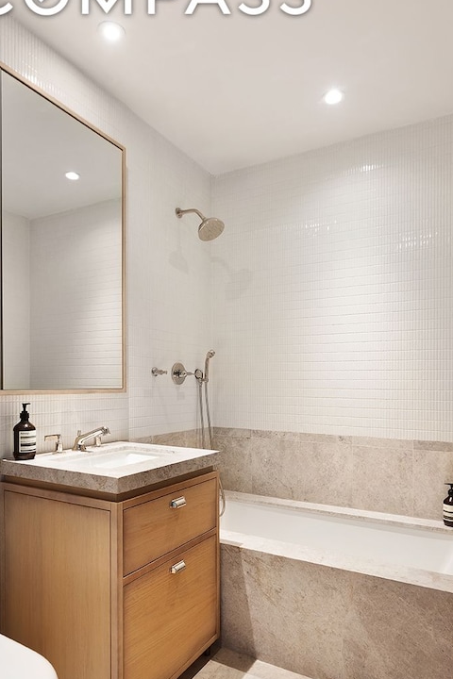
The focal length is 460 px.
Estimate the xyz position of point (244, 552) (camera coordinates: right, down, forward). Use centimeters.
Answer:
(8, 94, 196)

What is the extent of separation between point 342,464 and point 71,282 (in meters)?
1.75

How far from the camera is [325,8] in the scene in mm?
1879

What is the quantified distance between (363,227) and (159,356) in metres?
1.38

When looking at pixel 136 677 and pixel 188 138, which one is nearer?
pixel 136 677

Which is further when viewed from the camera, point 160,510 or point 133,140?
point 133,140

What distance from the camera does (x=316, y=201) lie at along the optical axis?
2841 millimetres

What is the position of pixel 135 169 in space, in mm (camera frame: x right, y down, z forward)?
(-478, -887, 2527)

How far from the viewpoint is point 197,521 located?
1850 millimetres

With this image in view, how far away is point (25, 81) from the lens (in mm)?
1941

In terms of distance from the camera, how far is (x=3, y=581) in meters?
1.67

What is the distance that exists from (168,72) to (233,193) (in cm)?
101

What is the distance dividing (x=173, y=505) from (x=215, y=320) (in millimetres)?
1633

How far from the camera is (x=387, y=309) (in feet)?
8.43

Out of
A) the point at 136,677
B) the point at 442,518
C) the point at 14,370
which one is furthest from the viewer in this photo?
the point at 442,518

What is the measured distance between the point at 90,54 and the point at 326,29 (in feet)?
3.28

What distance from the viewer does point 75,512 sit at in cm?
152

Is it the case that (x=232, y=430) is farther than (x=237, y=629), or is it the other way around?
(x=232, y=430)

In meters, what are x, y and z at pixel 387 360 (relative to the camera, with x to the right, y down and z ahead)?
(0.89, 0.12, 2.54)

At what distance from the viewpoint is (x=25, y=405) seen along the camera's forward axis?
70.8 inches

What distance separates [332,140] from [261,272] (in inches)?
33.3

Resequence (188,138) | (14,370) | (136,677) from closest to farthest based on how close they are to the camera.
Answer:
(136,677) → (14,370) → (188,138)

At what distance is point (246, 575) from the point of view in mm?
1942
